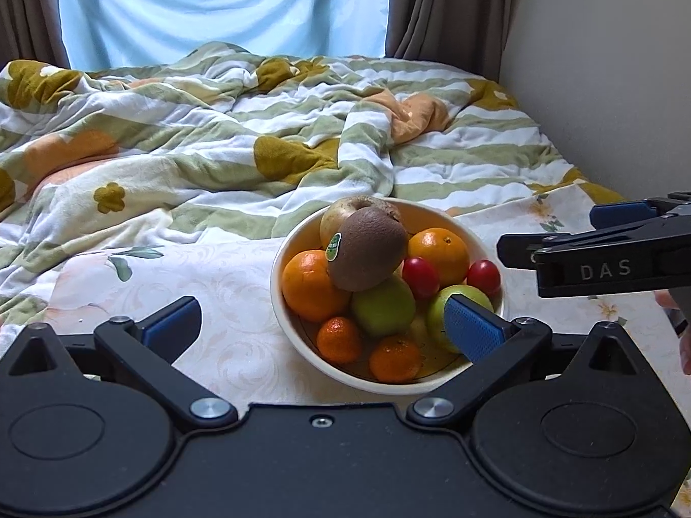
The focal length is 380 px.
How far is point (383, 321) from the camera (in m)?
0.261
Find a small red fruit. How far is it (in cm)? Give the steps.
Location: (419, 274)
Edge pixels: (408, 285), (435, 268)
Apparent size = sqrt((435 - 408)**2 + (285 - 268)**2) = 32 px
Physical size ~ 2.4 cm
Distance from the camera = focal length * physical size / apparent size = 380 * 2.4 / 32 = 28.5 cm
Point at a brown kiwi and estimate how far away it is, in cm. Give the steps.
Location: (371, 248)
Edge pixels: (338, 288), (391, 215)
Apparent size = sqrt((391 - 338)**2 + (288 - 215)**2) = 90 px
Physical size ~ 6.2 cm
Distance from the camera = focal length * physical size / apparent size = 380 * 6.2 / 90 = 26.2 cm
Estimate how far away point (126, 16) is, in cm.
116.7
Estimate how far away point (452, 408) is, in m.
0.060
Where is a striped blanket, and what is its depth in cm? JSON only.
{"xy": [227, 143], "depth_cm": 73.5}
